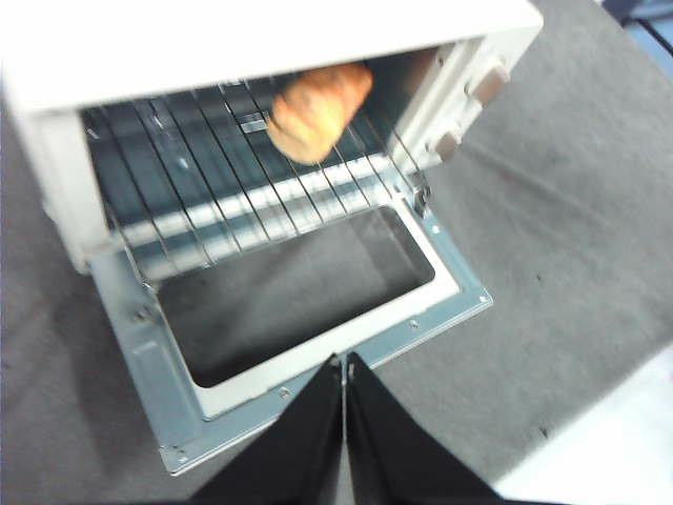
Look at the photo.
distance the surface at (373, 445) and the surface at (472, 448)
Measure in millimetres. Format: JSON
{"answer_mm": 364}
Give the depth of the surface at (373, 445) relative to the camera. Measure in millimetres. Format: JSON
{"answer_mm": 80}
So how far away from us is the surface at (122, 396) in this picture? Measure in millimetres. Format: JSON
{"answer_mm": 343}
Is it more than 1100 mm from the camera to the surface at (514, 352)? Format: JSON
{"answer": false}
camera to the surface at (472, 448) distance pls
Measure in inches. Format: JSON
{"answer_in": 15.8}
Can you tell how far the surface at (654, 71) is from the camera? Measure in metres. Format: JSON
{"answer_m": 0.777}
